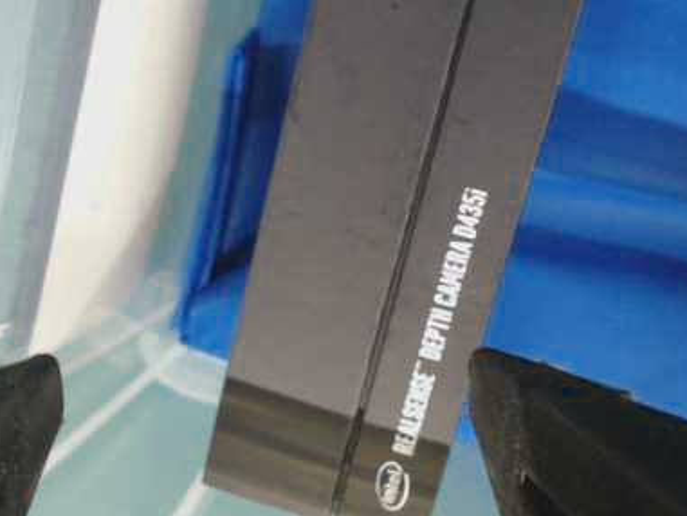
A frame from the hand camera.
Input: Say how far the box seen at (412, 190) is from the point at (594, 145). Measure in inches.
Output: 3.9 in.
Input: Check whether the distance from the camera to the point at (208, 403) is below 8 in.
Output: No.
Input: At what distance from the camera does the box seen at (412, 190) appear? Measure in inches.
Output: 9.6 in.
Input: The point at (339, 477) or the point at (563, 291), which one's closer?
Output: The point at (339, 477).
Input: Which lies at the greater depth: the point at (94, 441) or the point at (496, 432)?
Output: The point at (94, 441).
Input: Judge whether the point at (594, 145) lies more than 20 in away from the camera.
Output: No.
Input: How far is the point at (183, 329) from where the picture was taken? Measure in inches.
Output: 13.7 in.
